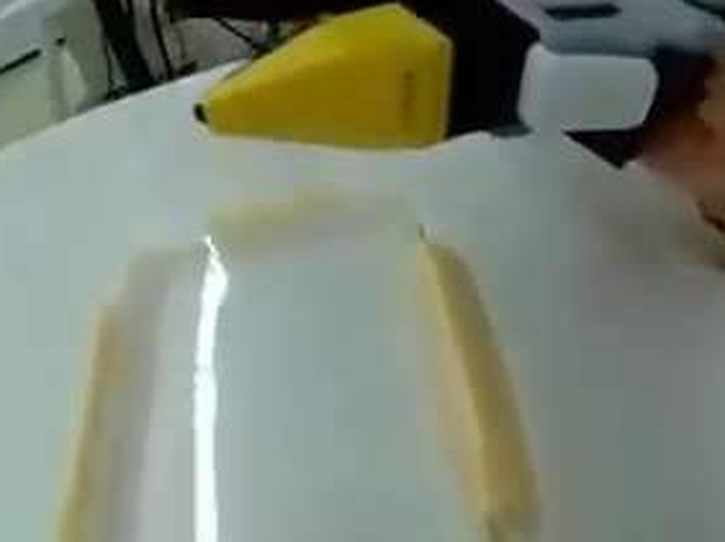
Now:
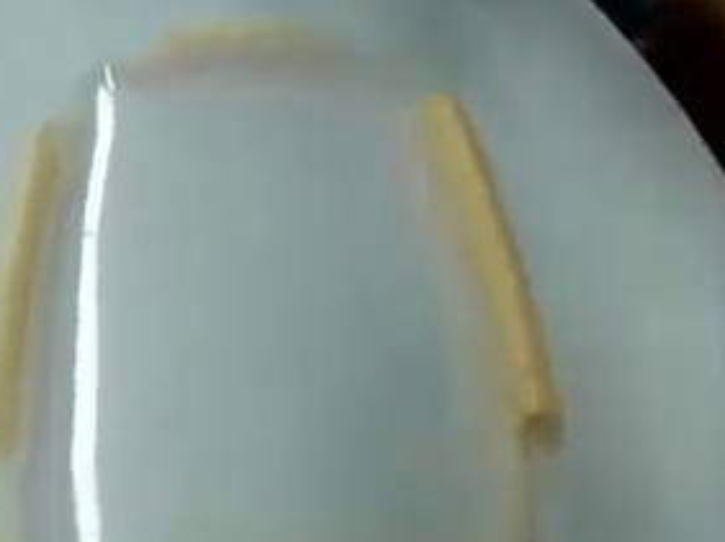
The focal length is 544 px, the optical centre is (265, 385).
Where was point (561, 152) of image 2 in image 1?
[547, 259]
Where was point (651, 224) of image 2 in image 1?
[640, 308]
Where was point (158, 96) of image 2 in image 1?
[198, 267]
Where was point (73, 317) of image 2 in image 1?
[131, 454]
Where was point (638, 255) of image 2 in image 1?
[624, 343]
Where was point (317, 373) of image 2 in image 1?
[312, 490]
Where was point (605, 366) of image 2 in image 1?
[581, 456]
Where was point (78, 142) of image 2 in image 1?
[137, 312]
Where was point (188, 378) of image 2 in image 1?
[214, 499]
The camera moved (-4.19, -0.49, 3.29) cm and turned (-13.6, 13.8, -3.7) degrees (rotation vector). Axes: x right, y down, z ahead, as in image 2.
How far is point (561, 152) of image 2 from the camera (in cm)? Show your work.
Same point in image 1: (547, 259)
Lens distortion: too large to triangulate
Depth ≈ 17.4 cm
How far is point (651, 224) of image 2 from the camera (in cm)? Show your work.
Same point in image 1: (640, 308)
Lens distortion: too large to triangulate
Depth ≈ 16.3 cm
